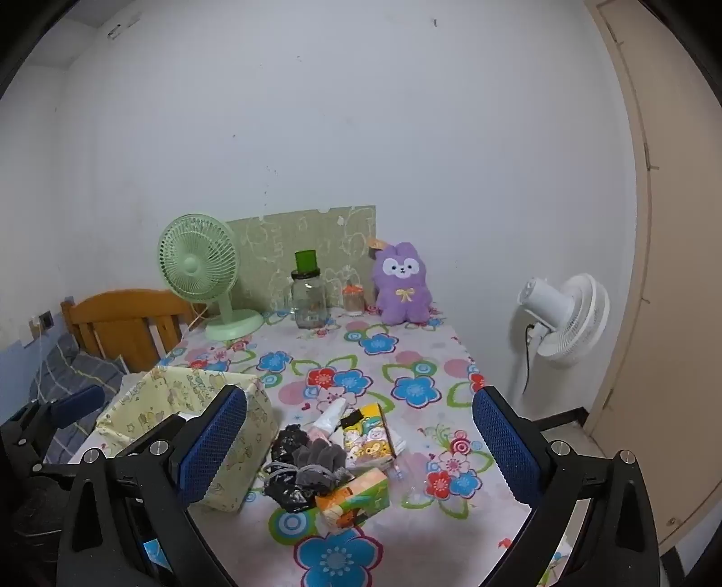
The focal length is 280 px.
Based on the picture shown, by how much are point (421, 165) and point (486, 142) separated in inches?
8.74

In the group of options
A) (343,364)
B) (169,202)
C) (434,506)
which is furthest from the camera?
(169,202)

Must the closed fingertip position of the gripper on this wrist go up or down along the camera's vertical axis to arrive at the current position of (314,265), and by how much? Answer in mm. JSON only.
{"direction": "up", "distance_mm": 141}

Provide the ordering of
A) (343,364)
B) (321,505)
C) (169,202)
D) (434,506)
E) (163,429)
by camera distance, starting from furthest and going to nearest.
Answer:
1. (169,202)
2. (343,364)
3. (434,506)
4. (321,505)
5. (163,429)

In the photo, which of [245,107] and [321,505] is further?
[245,107]

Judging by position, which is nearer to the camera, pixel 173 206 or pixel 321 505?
pixel 321 505

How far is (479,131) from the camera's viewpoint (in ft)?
2.047

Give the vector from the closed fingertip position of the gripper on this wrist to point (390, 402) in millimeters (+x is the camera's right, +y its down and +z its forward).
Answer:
(48, 107, 282)

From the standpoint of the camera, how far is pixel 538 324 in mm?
670

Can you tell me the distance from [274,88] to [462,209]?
0.651m

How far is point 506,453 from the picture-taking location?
7.7 centimetres

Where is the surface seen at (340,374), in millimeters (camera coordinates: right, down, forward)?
(-34, 118, 497)

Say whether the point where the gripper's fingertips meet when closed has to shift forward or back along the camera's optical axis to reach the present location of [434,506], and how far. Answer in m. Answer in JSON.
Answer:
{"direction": "forward", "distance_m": 0.107}

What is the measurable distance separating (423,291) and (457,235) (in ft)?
0.718

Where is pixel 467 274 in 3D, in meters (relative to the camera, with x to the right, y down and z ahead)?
(0.326, -0.105, 0.784)

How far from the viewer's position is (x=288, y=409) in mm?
410

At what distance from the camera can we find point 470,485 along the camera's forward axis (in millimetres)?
254

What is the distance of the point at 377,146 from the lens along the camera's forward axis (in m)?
0.656

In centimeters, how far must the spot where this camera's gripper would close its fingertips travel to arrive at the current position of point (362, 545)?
20.8

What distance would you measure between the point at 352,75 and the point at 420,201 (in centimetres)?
42.4

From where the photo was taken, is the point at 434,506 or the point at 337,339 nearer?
the point at 434,506

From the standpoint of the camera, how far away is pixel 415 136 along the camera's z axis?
64.1 centimetres

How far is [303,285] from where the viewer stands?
25.75 inches

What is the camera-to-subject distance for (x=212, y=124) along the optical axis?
24.01 inches

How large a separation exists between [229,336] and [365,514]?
0.568 m

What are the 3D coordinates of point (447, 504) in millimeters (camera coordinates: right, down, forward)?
(97, 211, 236)

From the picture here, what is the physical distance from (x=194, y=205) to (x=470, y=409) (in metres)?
0.882
